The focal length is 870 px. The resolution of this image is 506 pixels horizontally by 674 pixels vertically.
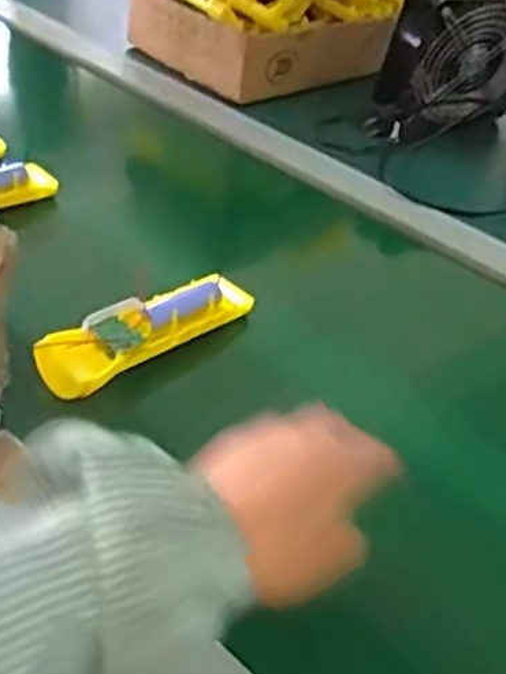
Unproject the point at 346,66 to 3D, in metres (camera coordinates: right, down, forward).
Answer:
(0.113, -0.326, 1.028)

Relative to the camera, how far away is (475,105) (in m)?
0.964

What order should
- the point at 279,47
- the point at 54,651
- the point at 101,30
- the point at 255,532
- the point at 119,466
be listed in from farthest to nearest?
the point at 101,30, the point at 279,47, the point at 255,532, the point at 119,466, the point at 54,651

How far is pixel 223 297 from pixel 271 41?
1.365ft

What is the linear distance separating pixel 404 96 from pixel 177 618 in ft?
2.425

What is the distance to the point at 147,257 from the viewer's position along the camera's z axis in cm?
113.6

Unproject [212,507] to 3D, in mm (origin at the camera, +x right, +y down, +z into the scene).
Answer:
(-15, 64, 332)

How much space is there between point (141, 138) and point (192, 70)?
5.89 inches

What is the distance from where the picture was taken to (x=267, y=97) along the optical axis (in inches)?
38.39

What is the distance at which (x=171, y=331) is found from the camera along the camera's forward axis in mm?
603

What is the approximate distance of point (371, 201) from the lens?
2.721 ft

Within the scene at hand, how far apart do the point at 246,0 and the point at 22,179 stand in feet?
1.195

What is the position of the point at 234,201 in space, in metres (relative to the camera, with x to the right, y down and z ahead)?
(-0.024, -0.175, 1.109)

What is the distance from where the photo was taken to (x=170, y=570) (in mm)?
310

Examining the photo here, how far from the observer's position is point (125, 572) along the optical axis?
0.992ft

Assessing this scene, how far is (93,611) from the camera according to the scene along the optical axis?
0.967ft

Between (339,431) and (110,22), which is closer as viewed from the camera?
(339,431)

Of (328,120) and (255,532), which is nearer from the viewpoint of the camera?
(255,532)

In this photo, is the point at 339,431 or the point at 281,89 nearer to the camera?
the point at 339,431

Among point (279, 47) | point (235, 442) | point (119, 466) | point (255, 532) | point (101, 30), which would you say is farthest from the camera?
point (101, 30)

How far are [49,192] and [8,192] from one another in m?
0.038

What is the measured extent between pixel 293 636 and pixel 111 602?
488 mm

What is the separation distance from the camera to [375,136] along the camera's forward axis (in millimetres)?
939
